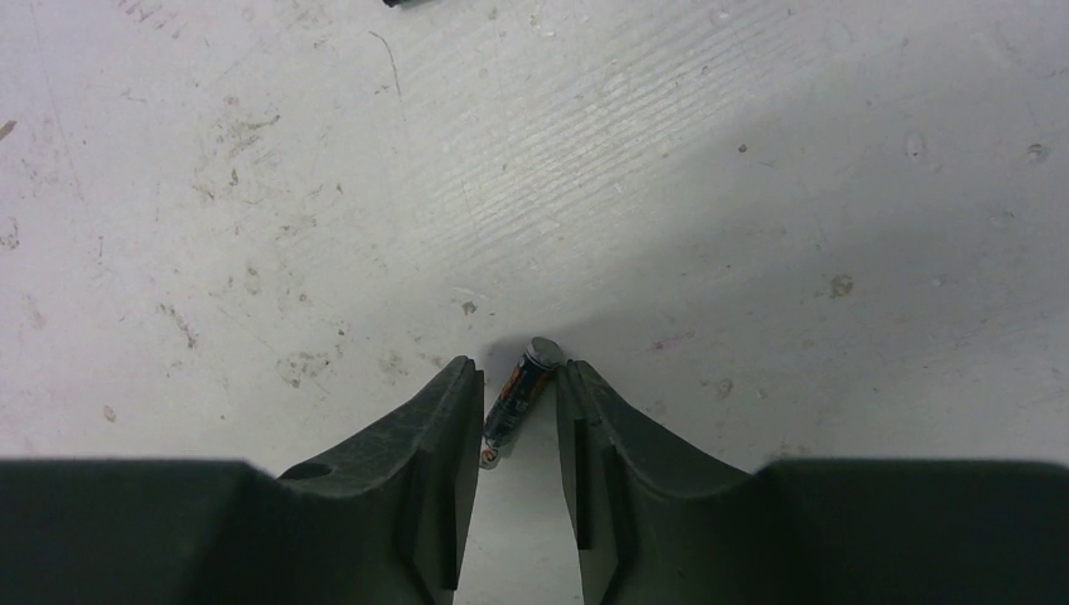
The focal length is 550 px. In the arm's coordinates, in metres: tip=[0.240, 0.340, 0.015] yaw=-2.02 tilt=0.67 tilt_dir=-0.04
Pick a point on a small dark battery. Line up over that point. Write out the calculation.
Small dark battery: at (517, 397)
Going straight down, the gripper lands at: (519, 368)
Gap right in the image ~ 0.000 m
Gap up in the image ~ -0.008 m
Image right, in the arm's axes = (cos(yaw), sin(yaw)) = (cos(-2.02), sin(-2.02)) = (-0.434, -0.901)
Image up, in the arm's axes = (-sin(yaw), cos(yaw)) = (0.901, -0.434)
Move = gap right * image right + gap up * image up = 0.000 * (-0.434, -0.901) + (-0.008) * (0.901, -0.434) = (-0.007, 0.003) m
New position = tip + move = (0.240, 0.340) + (-0.007, 0.003) = (0.233, 0.343) m
Length of the move = sqrt((-0.007)**2 + 0.003**2) = 0.008 m
Already lined up (within 0.02 m)? 0.008 < 0.02, so yes
